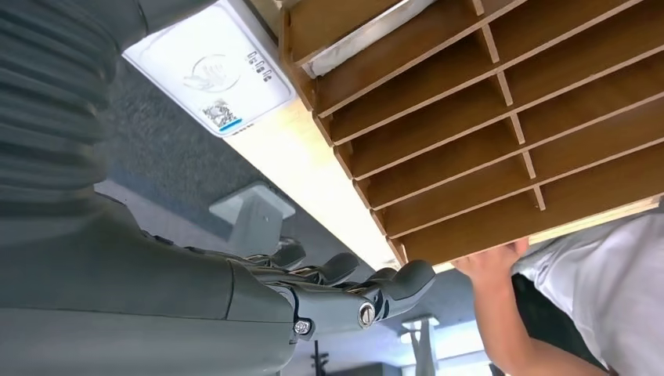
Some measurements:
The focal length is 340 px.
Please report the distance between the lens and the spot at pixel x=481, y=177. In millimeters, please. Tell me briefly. I'd estimate 224 mm.
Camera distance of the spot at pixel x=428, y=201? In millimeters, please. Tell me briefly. Roughly 237 mm.
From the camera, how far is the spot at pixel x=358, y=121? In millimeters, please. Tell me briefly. I'd say 211 mm.
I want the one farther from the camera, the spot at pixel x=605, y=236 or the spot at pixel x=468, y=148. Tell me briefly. That would be the spot at pixel x=605, y=236.
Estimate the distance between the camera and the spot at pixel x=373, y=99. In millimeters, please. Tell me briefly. Depth: 212 mm.
